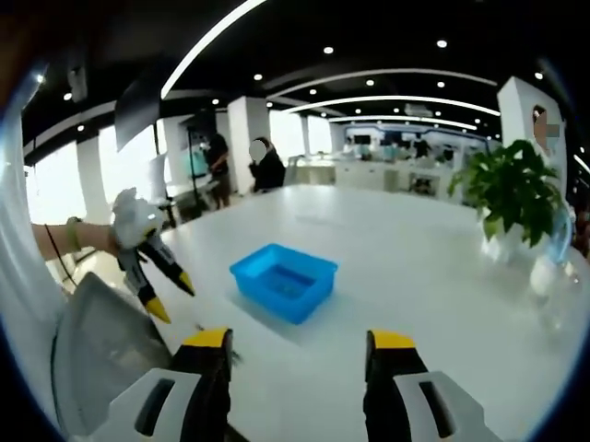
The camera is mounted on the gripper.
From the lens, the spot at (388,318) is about 27.2 centimeters away.
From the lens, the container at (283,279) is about 38.9 centimeters away.
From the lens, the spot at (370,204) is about 81.7 centimeters away.
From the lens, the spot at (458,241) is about 45.3 centimeters away.
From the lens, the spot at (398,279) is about 35.7 centimeters away.
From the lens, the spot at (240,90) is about 309.3 centimeters away.
